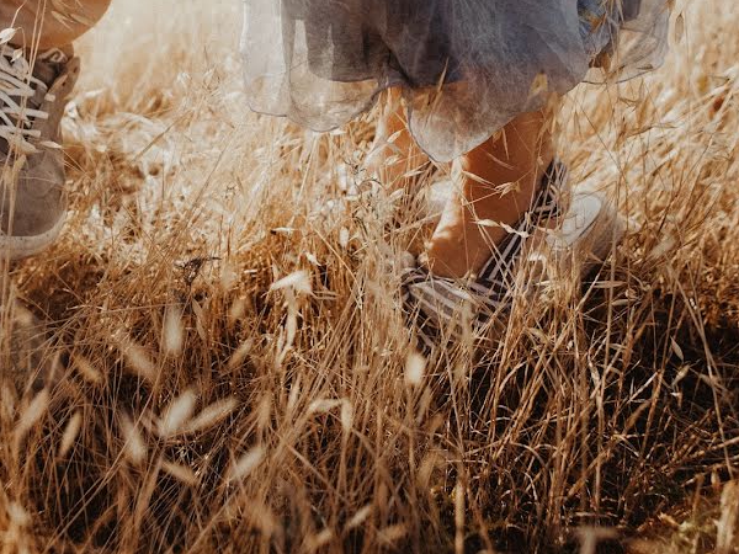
**Camera-to-dark sneaker with laces at pixel (5, 150) range? (Unit: meters)**
0.789

**Camera-to-patterned low-top sneaker at pixel (503, 272) range? (Unit: meters)**
0.714

**Camera-to-surface at (313, 67) range? (Unit: meters)**
0.667

**Camera-to-surface at (432, 298) range? (Unit: meters)**
0.722

**Camera-to-surface at (86, 259) range? (Unit: meters)**
0.846

**Camera-to-surface at (526, 185) range? (Unit: meters)**
0.728

**Could you tell me how far apart the dark sneaker with laces at pixel (5, 150) and the surface at (432, 298) really are? (Unit: meters)**
0.396

